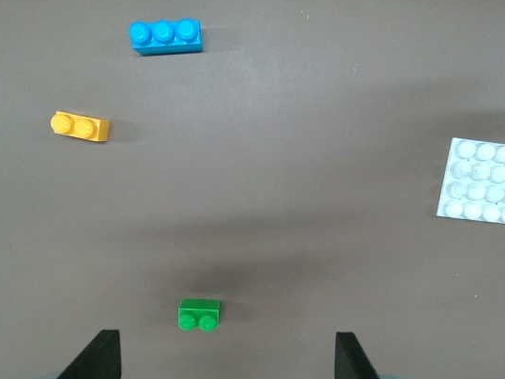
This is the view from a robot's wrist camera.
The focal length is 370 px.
Q: Were the blue three-stud brick at (162,37) moved across to the gripper's other side, would it appear right of the gripper in the image?
A: yes
B: no
A: A
Q: Rotate the picture so its right edge becomes the top. Is the green brick at (200,314) now above or below the yellow block at (68,124)?
A: above
B: below
A: A
Q: Of the green brick at (200,314) and the yellow block at (68,124), how many sit further right in the photo than the yellow block at (68,124): none or one?
A: one
B: none
A: A
Q: After exchanging the two side halves of this picture, would the left half contain the blue three-stud brick at (162,37)?
A: no
B: yes
A: A
